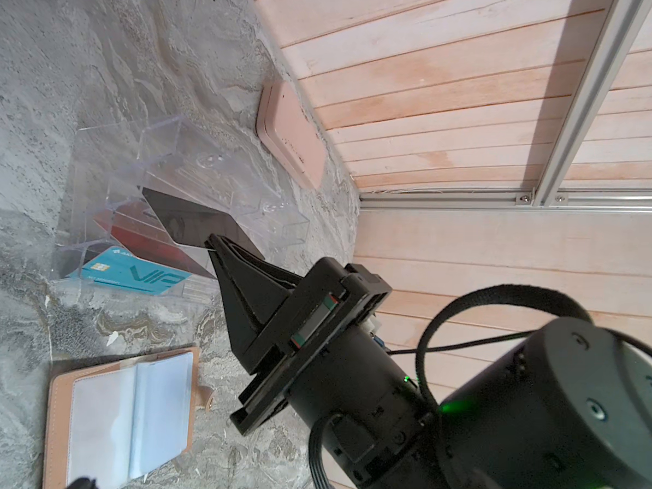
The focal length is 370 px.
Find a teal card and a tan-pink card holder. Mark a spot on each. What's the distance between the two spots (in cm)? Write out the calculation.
Teal card: pixel (134, 274), depth ≈ 28.2 cm
Tan-pink card holder: pixel (123, 416), depth ≈ 30.1 cm
Gap in the image plane ≈ 11.0 cm
Depth gap = 30.1 - 28.2 = 1.9 cm
Total distance = √(gap in the image plane² + depth gap²) = √(11.0² + 1.9²) = 11.2 cm
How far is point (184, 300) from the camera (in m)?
0.366
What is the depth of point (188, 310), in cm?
37.3
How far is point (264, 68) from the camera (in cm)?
45.2
